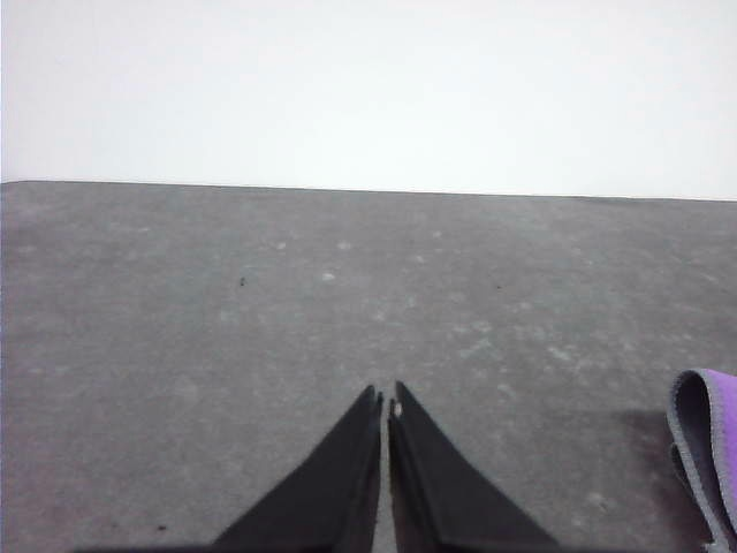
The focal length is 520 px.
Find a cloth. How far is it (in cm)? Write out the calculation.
Position in the image: (705, 451)
Opposite edges: (701, 369), (701, 515)
Apparent size = 515 - 369 = 146 px
Real size ≈ 7.7 cm
Depth = focal length · real size / apparent size = 520 · 7.7 / 146 = 27.4 cm
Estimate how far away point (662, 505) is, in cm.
27.6
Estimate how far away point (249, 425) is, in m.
0.309
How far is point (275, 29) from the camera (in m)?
0.639
